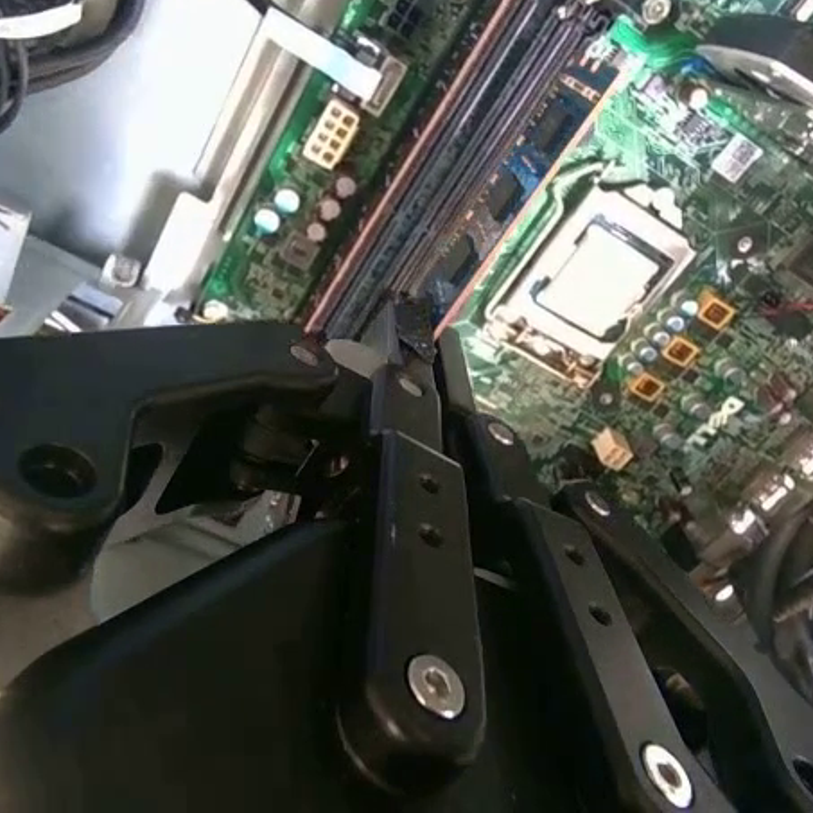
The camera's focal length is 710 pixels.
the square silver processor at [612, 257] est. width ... 6.2 centimeters
